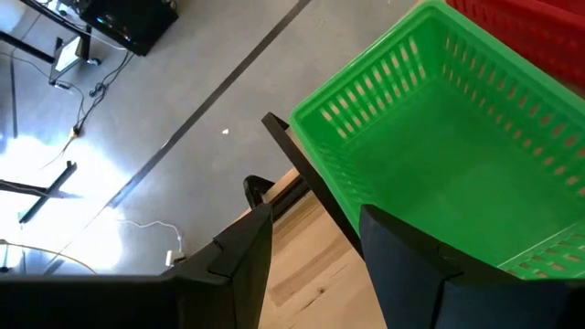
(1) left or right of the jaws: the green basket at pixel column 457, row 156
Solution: Right.
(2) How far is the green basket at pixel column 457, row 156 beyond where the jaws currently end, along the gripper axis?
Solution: Around 8.9 centimeters.
